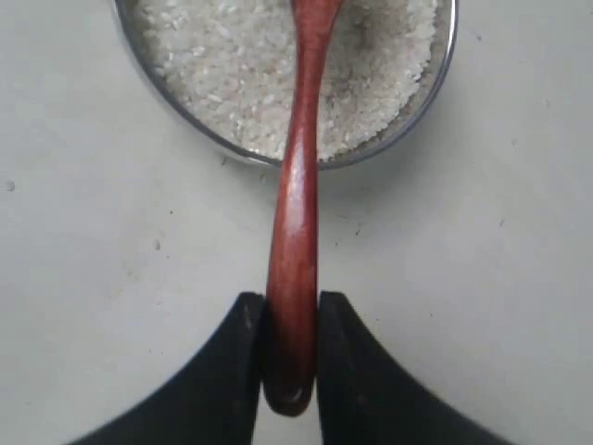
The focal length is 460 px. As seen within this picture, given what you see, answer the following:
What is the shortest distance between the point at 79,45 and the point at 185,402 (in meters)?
0.180

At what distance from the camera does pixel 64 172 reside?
19.7cm

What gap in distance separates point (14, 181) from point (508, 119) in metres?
0.282

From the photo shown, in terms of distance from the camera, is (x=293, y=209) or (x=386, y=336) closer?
(x=293, y=209)

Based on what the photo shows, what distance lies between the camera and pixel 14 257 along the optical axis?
190mm

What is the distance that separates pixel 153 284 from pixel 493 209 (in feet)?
0.706

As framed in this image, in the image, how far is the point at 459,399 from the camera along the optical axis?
0.291 m

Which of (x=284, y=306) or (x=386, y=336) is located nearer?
(x=284, y=306)

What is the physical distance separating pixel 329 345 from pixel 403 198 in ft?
0.619

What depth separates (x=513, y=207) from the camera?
30.6 cm

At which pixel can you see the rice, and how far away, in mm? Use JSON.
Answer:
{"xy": [213, 65], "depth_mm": 165}

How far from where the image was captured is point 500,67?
0.975 ft

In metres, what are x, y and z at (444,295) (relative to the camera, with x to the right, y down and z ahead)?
(0.092, 0.057, 0.284)

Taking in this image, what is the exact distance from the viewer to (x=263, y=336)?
0.103 meters

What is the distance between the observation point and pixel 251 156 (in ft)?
0.551

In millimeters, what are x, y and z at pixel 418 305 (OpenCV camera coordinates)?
(74, 61, 277)

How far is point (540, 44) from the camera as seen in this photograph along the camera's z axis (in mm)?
311

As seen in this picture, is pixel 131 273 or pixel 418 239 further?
pixel 418 239
